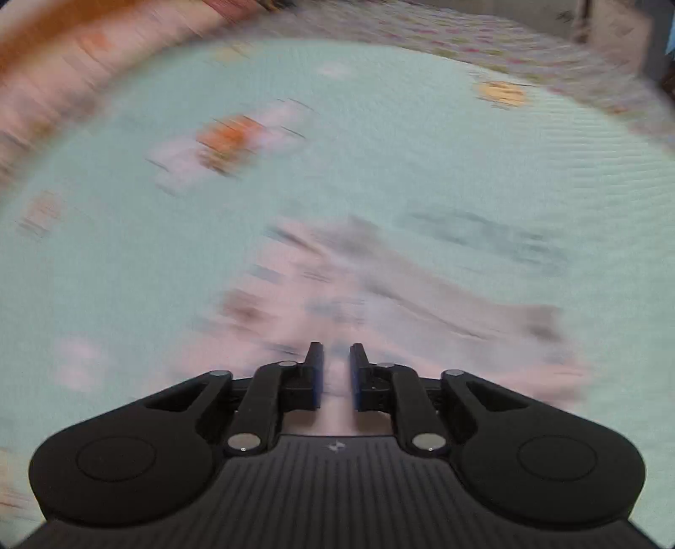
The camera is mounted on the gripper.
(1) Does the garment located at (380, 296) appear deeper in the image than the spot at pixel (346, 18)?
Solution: no
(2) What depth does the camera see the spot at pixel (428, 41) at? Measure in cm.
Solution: around 55.7 centimeters
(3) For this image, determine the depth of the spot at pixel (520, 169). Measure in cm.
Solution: around 26.9 centimeters
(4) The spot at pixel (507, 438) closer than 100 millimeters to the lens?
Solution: yes
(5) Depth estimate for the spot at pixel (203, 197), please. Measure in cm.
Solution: around 28.6 centimeters
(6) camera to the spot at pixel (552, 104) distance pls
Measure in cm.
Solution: around 36.0 centimeters
